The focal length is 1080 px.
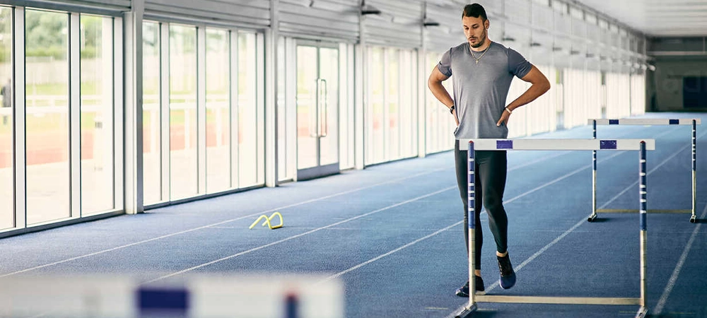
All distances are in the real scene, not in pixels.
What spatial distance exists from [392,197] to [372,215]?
2.20m

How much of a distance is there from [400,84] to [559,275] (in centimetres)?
1556

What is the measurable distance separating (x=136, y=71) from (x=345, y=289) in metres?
5.98

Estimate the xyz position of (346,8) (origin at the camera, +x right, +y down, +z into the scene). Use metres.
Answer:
(-0.12, -2.71, 19.38)

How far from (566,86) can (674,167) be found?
2302cm

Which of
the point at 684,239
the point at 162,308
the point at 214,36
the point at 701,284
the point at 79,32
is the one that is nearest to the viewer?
the point at 162,308

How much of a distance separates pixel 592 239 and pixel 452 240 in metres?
1.32

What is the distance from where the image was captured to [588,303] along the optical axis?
6.85m

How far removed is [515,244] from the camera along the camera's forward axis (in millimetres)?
9812

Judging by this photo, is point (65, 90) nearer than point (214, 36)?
Yes

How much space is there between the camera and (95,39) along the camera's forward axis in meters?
12.3

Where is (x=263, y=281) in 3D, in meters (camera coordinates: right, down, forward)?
(-0.66, 0.89, 7.88)

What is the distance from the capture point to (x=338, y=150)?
1958 cm

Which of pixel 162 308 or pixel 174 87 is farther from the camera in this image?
pixel 174 87

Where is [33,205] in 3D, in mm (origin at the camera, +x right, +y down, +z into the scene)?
(-3734, 549, 12609)

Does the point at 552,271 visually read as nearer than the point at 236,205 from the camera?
Yes

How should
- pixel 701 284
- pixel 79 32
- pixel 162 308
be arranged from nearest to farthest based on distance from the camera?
1. pixel 162 308
2. pixel 701 284
3. pixel 79 32

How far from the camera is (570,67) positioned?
42.8 metres

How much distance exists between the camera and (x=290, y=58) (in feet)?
57.4

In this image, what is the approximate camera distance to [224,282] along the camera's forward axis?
7.88 meters

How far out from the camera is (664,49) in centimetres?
6994

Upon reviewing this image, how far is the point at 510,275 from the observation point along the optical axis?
7230 mm

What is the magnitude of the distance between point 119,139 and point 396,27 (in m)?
10.4
